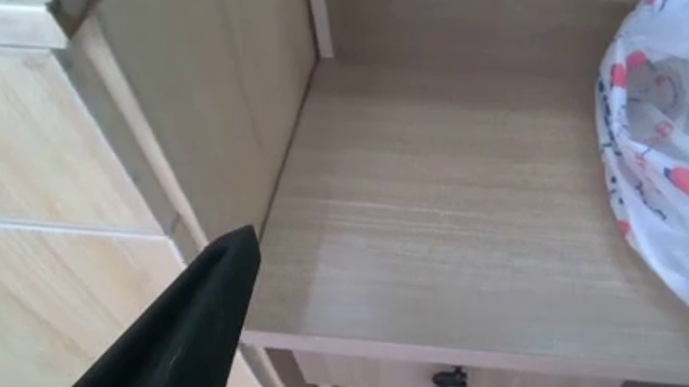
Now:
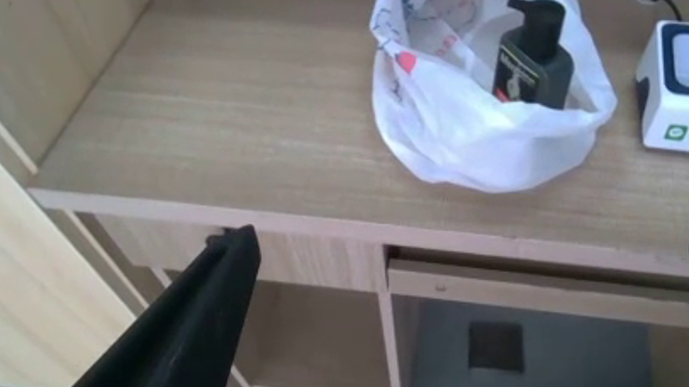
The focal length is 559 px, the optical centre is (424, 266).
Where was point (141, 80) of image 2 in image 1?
[330, 182]
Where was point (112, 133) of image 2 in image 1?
[315, 253]
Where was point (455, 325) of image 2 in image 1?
hidden
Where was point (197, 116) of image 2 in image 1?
[407, 228]
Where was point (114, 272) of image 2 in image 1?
out of view
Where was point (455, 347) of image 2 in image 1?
out of view
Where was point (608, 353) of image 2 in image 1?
out of view
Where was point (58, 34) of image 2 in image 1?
[256, 142]
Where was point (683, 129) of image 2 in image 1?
out of view
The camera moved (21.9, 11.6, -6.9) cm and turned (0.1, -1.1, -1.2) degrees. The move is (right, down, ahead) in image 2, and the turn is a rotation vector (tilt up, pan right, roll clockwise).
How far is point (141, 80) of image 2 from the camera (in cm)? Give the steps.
In image 1: (330, 182)
Lens distortion: small
With the camera's turn undone = (330, 182) rotated by (-0.1, 1.1, 1.2) degrees = (343, 181)
Parallax in x = 343 - 141 = 202 px
Pixels from centre = 343 - 424 = -81 px
Depth = (focal length * move right - pixels from centre * move ahead) / parallax = (559 * 21.9 - (-81) * (-6.9)) / 202 = (12242.1 - 558.9) / 202 = 11683.2 / 202 = 57.8 cm
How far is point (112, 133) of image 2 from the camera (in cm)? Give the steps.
In image 1: (315, 253)
Lens distortion: small
With the camera's turn undone = (315, 253) rotated by (-0.1, 1.1, 1.2) degrees = (326, 252)
Parallax in x = 326 - 112 = 214 px
Pixels from centre = 326 - 424 = -98 px
Depth = (focal length * move right - pixels from centre * move ahead) / parallax = (559 * 21.9 - (-98) * (-6.9)) / 214 = (12242.1 - 676.2) / 214 = 11565.9 / 214 = 54.0 cm
